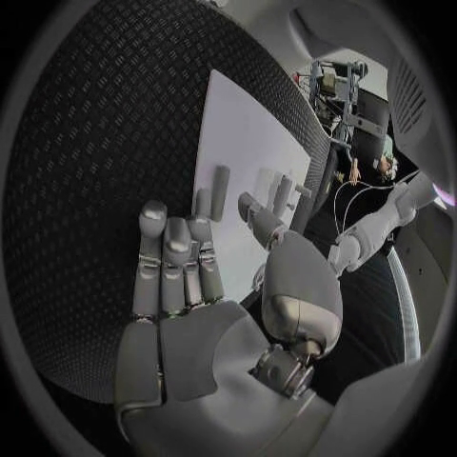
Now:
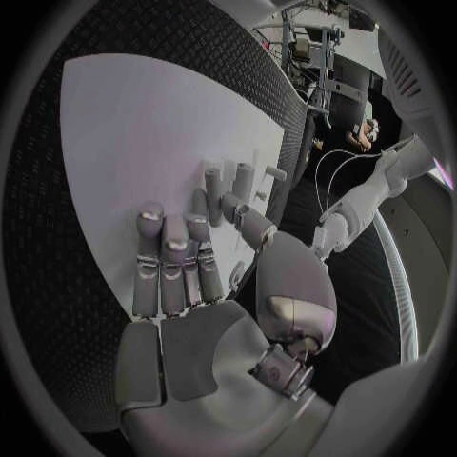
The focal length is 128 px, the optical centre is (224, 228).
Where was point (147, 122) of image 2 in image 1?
[242, 130]
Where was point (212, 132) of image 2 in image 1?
[269, 149]
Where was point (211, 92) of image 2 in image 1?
[272, 124]
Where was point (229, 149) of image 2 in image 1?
[276, 163]
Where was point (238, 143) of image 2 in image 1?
[281, 161]
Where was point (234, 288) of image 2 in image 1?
[256, 287]
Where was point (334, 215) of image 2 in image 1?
[349, 237]
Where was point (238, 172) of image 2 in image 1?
[281, 180]
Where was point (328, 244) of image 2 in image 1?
[342, 262]
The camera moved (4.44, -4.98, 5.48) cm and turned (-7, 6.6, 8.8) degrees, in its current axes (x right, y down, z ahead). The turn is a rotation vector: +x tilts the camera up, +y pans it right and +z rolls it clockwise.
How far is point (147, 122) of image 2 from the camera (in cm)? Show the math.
Match in image 1: (242, 130)
Lens distortion: too large to triangulate
Depth ~ 6.8 cm
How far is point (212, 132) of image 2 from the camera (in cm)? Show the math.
Match in image 1: (269, 149)
Lens distortion: too large to triangulate
Depth ~ 11.6 cm
